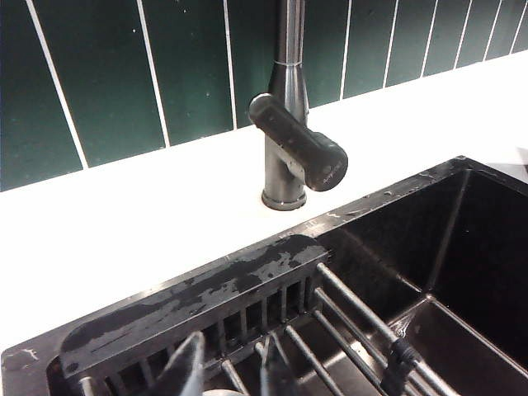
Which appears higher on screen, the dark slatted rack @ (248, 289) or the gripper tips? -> the dark slatted rack @ (248, 289)
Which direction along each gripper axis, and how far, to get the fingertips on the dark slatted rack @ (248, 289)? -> 1.0 centimeters to the left; 12.3 centimeters down; 15.5 centimeters forward
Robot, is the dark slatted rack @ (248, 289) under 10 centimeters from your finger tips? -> no
